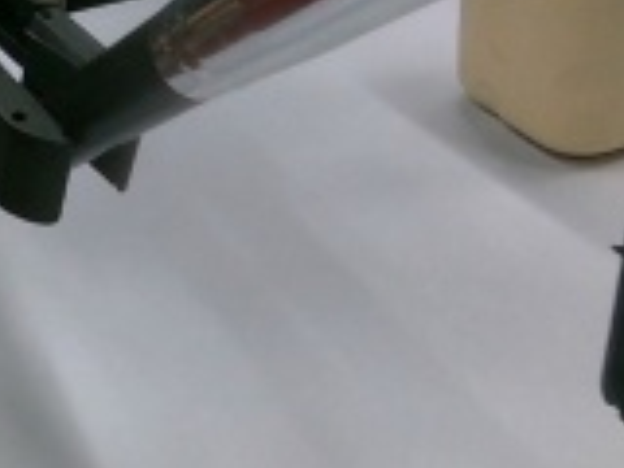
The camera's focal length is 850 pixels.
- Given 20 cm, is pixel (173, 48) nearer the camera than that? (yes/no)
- yes
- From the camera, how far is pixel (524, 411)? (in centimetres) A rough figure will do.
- about 24 cm
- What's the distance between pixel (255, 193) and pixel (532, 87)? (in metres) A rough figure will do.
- about 0.11 m
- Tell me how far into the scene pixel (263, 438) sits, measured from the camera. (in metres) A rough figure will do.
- about 0.23 m
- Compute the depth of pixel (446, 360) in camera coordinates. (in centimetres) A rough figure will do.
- about 26 cm
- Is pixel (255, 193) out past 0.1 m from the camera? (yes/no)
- yes
